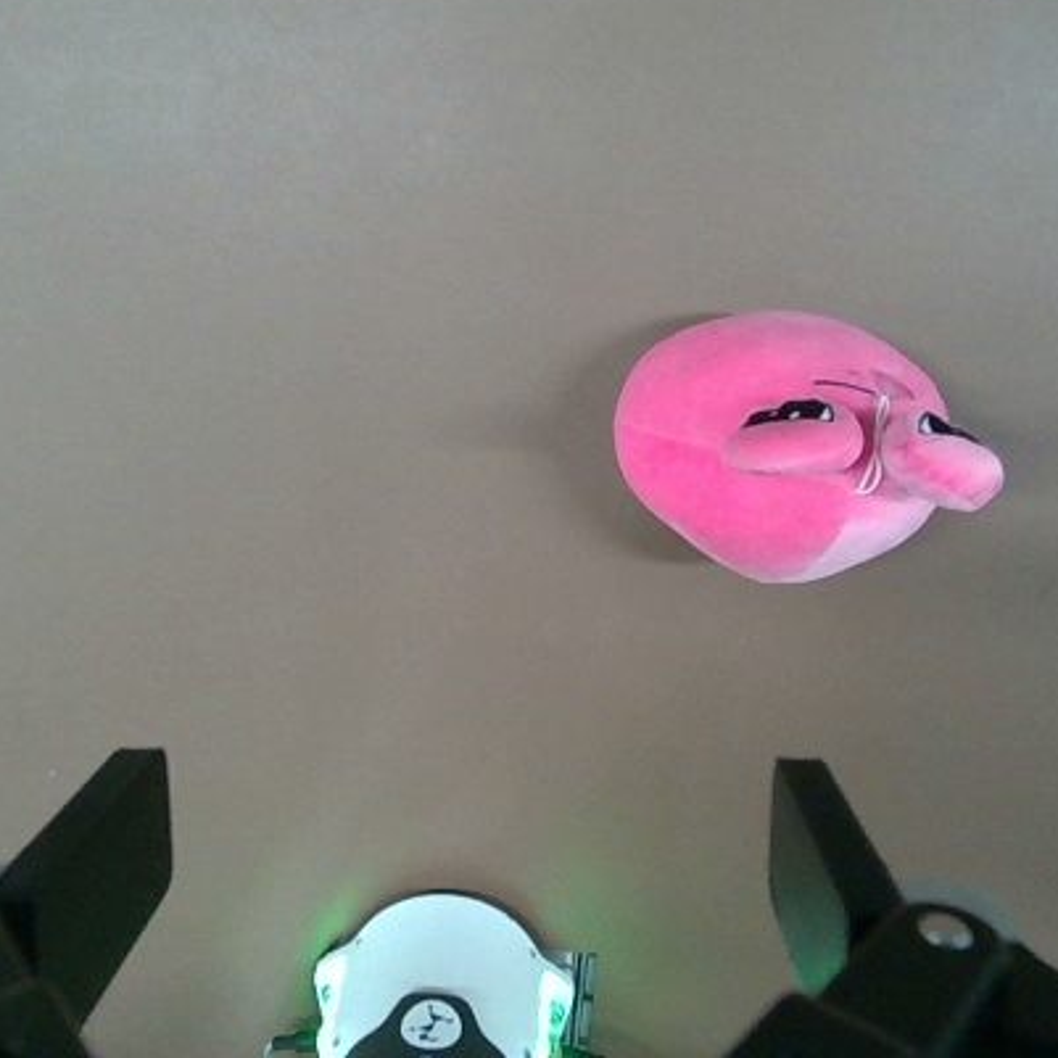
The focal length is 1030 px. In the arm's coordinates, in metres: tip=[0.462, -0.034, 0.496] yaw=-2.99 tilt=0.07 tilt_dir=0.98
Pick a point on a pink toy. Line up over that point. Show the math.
Pink toy: at (782, 436)
Where the gripper would land: (555, 428)
Offset right in the image ≈ 0.106 m
Offset up in the image ≈ 0.018 m
Image right, in the arm's axes = (cos(yaw), sin(yaw)) = (cos(-2.99), sin(-2.99)) = (-0.989, -0.151)
Image up, in the arm's axes = (-sin(yaw), cos(yaw)) = (0.151, -0.989)
Move = offset right · image right + offset up · image up = 0.106 · (-0.989, -0.151) + 0.018 · (0.151, -0.989) = (-0.102, -0.034) m
Goal = tip + move = (0.462, -0.034) + (-0.102, -0.034) = (0.360, -0.068) m
Length of the move = √((-0.102)² + (-0.034)²) = 0.108 m
Already lined up (within 0.02 m)? 0.108 ≥ 0.02, so no
